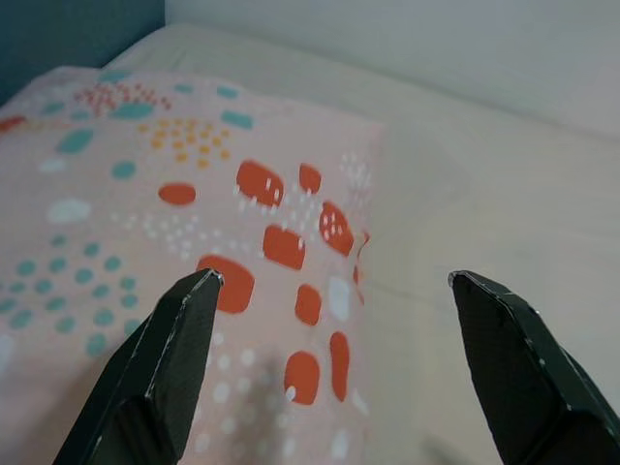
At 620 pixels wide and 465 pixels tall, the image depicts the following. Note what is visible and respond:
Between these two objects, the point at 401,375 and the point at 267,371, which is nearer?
the point at 267,371

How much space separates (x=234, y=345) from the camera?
0.189 metres

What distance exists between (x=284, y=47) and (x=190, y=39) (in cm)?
19.3

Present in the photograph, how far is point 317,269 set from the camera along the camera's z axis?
245mm

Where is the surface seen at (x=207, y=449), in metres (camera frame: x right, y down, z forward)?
(-0.043, 0.092, 0.165)

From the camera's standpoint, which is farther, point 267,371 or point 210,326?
point 267,371

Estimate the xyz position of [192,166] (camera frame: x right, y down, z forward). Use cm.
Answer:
(-7.3, -3.9, 24.1)

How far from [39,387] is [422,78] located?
901mm

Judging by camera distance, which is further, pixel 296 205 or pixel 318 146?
pixel 318 146

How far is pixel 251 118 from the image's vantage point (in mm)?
301

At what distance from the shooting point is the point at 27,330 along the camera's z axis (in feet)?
0.531

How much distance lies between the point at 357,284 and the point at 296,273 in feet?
0.231

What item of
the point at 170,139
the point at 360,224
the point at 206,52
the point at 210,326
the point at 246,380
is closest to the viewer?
the point at 210,326

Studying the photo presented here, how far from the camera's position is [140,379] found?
68mm

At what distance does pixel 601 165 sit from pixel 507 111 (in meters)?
0.224

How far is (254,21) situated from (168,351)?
89.3 cm

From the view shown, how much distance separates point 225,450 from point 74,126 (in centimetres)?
21.5

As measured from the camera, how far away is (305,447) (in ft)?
0.613

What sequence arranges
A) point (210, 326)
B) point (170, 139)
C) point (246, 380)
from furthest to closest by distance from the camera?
point (170, 139) > point (246, 380) > point (210, 326)

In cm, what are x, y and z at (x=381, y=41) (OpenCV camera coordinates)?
(14.9, -40.4, 83.8)

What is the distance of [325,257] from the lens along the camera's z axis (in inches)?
10.05

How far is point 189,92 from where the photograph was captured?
30.7cm

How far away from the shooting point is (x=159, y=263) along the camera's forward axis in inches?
7.77
